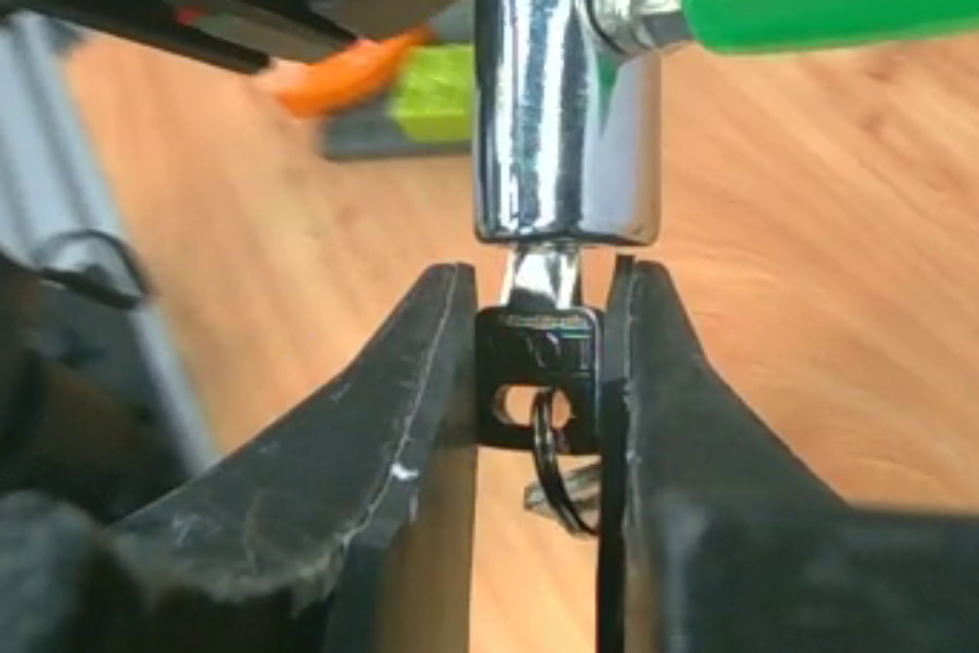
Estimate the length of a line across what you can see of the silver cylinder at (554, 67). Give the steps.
True size ≈ 2.0 cm
Edge pixels: (479, 68), (657, 66)
Size in pixels = √((657 − 479)² + (68 − 66)²) = 178 px
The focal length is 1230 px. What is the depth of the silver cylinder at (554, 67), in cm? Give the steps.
Distance from the camera = focal length × true size / size in pixels = 1230 × 2.0 / 178 = 13.8 cm
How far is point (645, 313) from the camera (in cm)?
12.1
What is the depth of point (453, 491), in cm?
10.8
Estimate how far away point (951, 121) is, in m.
0.41
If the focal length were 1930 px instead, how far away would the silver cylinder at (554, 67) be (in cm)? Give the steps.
Distance from the camera = focal length × true size / size in pixels = 1930 × 2.0 / 178 = 21.7 cm
